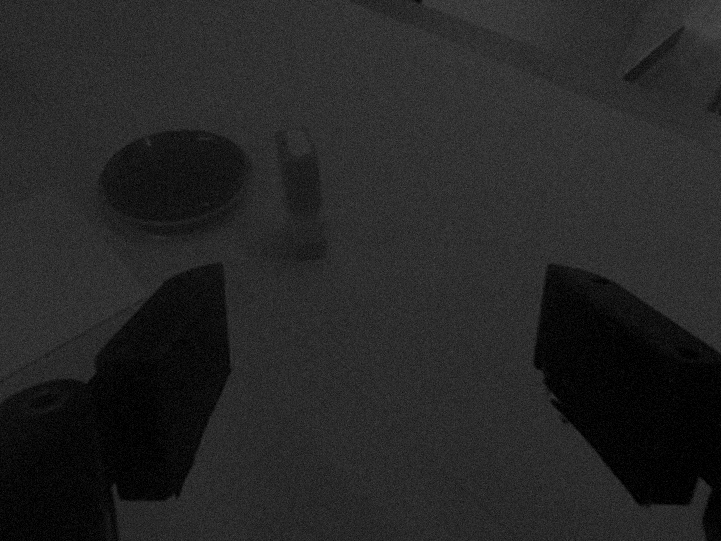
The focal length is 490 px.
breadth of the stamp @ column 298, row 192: 0.6 inches
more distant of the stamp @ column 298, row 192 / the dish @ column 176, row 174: The dish
